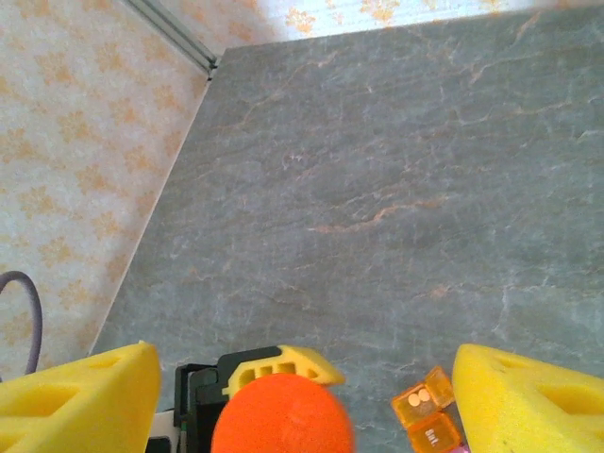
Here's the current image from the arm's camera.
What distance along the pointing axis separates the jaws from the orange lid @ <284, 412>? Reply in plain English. Ignoring sideways offset, the orange lid @ <284, 412> is ahead of the fingertips along the tool axis by 2.1 cm.
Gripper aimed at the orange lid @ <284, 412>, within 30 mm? No.
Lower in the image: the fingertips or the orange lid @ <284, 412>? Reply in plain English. In the image, the orange lid @ <284, 412> appears lower than the fingertips.
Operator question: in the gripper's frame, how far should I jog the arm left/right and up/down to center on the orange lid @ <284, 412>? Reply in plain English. The alignment correction needed for the orange lid @ <284, 412> in the gripper's own frame is 0.8 cm left and 4.7 cm down.
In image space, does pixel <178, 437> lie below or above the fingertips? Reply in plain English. In the image, pixel <178, 437> is below the fingertips.
